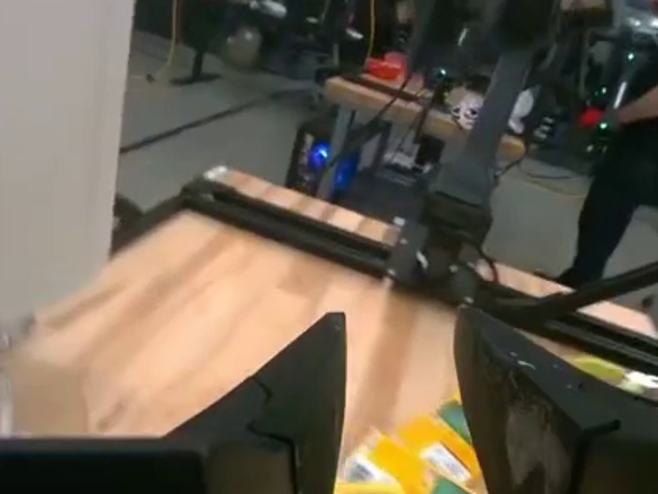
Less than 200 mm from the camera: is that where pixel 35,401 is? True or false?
false
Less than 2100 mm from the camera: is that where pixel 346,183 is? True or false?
false
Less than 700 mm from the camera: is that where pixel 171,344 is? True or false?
true
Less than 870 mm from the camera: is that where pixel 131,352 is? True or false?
true
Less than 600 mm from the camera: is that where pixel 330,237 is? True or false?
false
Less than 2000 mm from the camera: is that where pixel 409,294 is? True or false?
true
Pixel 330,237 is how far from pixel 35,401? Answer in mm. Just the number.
458
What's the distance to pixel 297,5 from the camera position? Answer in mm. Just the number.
4179
